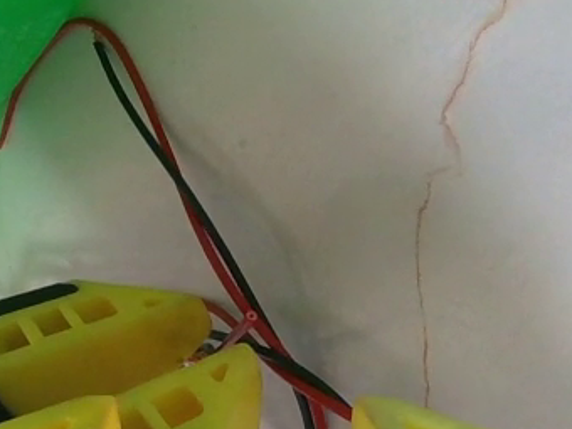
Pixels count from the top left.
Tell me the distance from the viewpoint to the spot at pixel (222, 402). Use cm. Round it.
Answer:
14 cm
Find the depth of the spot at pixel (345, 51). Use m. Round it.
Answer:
0.17 m
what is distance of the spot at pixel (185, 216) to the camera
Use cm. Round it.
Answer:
24 cm
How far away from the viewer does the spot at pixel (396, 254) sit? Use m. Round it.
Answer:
0.18 m
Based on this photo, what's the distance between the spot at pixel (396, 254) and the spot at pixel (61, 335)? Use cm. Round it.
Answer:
9 cm
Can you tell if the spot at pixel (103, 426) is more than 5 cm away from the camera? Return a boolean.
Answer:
true
